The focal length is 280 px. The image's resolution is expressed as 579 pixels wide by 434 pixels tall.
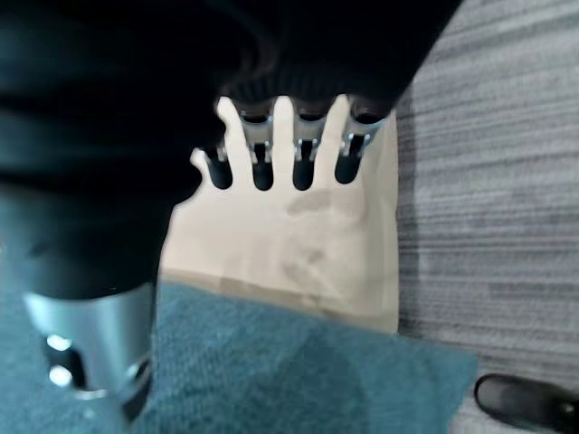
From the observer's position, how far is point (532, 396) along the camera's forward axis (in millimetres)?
457

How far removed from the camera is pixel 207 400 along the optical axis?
0.397ft

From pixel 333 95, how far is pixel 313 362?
0.13m

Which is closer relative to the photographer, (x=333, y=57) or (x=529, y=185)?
(x=333, y=57)

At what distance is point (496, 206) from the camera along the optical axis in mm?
498

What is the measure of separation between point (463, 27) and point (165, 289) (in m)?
0.69

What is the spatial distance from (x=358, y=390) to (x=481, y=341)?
19.80 inches

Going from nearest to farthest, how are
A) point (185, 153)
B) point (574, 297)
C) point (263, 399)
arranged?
point (185, 153) < point (263, 399) < point (574, 297)

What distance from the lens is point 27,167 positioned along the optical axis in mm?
46

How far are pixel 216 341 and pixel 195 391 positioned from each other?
0.03 metres

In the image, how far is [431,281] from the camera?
0.54 m

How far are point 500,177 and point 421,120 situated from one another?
173mm

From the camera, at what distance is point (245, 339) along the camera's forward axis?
15.4 centimetres

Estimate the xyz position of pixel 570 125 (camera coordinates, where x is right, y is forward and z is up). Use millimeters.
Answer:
(480, 458, 172)

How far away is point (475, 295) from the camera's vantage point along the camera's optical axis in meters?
0.51

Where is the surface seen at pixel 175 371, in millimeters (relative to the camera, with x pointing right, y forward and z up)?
(-46, 133, -65)

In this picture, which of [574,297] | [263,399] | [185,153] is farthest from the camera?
[574,297]

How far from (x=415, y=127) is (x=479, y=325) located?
1.247 ft

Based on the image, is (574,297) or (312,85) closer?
(312,85)

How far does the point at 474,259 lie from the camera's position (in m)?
0.51

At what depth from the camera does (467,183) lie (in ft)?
1.70

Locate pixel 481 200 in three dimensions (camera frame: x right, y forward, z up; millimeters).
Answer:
(364, 507, 54)

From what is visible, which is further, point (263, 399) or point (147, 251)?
point (263, 399)
